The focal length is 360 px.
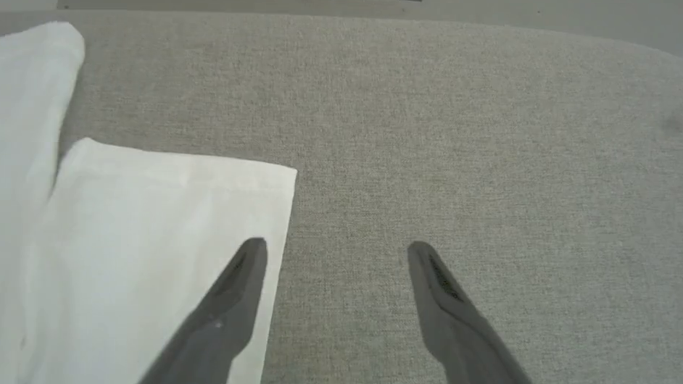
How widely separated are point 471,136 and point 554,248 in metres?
0.071

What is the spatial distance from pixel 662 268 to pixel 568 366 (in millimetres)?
82

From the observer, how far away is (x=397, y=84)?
0.676 feet

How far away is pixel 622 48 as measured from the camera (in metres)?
0.251

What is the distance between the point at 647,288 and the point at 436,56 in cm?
16.9

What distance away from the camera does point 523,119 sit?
210 mm

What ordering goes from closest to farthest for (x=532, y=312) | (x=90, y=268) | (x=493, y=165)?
(x=90, y=268), (x=532, y=312), (x=493, y=165)

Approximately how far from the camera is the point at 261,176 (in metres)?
0.173

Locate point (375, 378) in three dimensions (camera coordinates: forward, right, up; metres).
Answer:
(0.148, 0.015, -0.080)

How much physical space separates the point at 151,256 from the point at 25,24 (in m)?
0.164

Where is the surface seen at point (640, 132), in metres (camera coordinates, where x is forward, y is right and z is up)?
(0.222, 0.180, 0.036)

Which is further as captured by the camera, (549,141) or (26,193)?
(549,141)

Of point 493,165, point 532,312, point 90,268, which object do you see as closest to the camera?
point 90,268

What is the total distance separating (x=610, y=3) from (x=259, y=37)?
2.910 feet

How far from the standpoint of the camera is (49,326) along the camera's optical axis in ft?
0.445

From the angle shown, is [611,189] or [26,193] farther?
[611,189]

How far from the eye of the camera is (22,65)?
0.570 feet

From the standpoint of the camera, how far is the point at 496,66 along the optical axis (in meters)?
0.224

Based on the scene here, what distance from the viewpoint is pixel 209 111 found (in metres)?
0.182

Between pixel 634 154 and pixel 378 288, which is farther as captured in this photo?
pixel 634 154

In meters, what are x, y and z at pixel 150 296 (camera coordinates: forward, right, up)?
(0.145, -0.082, -0.045)

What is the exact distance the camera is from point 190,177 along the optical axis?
0.167m

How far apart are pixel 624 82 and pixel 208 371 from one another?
288 millimetres
